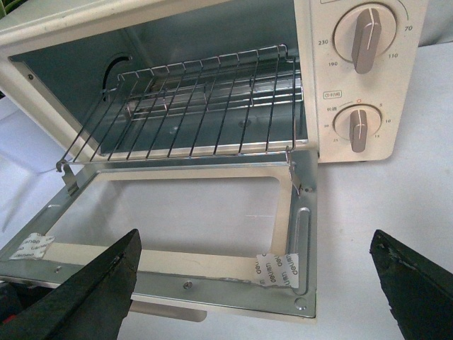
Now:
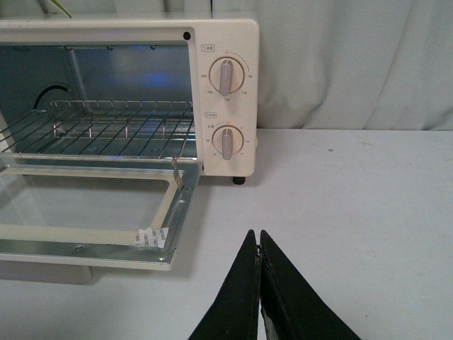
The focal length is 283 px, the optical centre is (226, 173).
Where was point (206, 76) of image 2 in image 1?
[327, 41]
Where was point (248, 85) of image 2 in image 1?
[402, 43]
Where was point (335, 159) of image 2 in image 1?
out of view
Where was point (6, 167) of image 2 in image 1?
[97, 173]
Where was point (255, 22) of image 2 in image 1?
out of view
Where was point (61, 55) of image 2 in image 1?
hidden
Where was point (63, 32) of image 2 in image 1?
[109, 21]
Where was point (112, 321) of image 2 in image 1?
out of view
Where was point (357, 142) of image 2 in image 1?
out of view
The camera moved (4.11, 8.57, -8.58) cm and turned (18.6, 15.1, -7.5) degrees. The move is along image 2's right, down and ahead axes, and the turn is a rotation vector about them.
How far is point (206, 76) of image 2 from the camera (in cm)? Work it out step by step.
Match in image 1: (327, 41)
Lens distortion: small
With the camera's turn undone = (327, 41) rotated by (-18.6, -15.1, 7.5) degrees = (252, 153)
Parallax in y = 153 - 76 = 77 px
Pixels from centre = 153 - 173 = -20 px
Depth = (focal length · move down - pixels from centre · move ahead) / parallax = (283 · 8.57 - (-20) · (-8.58)) / 77 = (2425.31 - 171.6) / 77 = 2253.71 / 77 = 29.3 cm
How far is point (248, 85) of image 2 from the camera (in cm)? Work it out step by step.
Match in image 1: (402, 43)
Lens distortion: small
With the camera's turn undone = (402, 43) rotated by (-18.6, -15.1, 7.5) degrees = (310, 166)
Parallax in y = 166 - 85 = 81 px
Pixels from centre = 166 - 173 = -7 px
Depth = (focal length · move down - pixels from centre · move ahead) / parallax = (283 · 8.57 - (-7) · (-8.58)) / 81 = (2425.31 - 60.06) / 81 = 2365.25 / 81 = 29.2 cm
